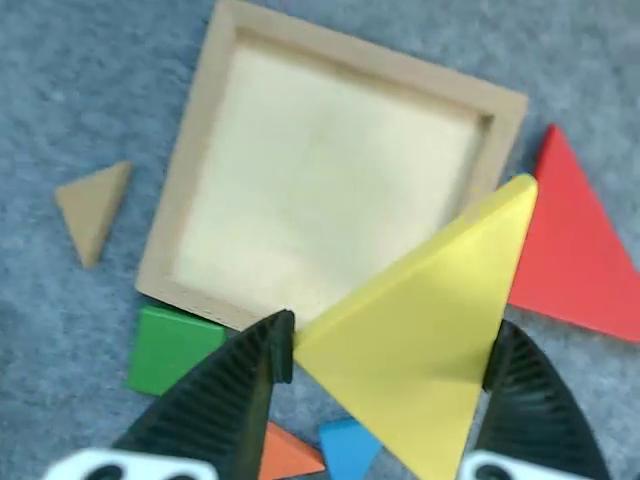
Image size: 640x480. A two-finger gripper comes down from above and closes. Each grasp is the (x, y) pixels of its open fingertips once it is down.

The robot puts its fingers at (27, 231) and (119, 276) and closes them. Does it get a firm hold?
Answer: No

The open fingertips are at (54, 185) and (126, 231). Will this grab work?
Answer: Yes

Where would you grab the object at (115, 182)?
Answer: [[44, 183], [138, 228]]

